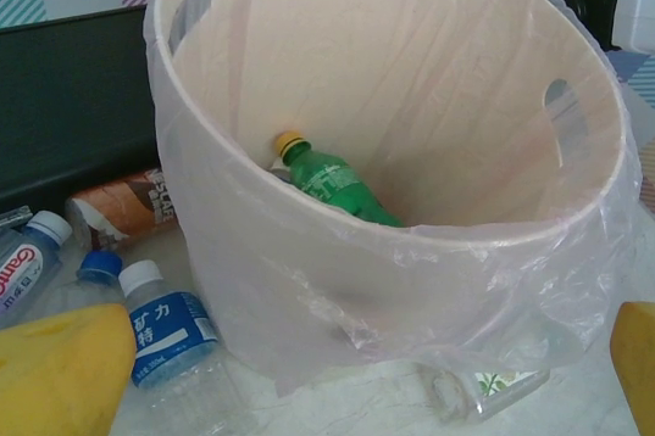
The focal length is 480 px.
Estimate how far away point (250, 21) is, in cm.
34.8
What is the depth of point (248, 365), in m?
0.404
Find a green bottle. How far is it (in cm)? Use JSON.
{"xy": [323, 177], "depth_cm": 42.4}
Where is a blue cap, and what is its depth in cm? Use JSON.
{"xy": [99, 266], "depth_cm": 37.9}
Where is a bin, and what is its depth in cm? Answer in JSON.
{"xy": [332, 14], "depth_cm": 38.8}
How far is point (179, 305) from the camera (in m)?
0.362
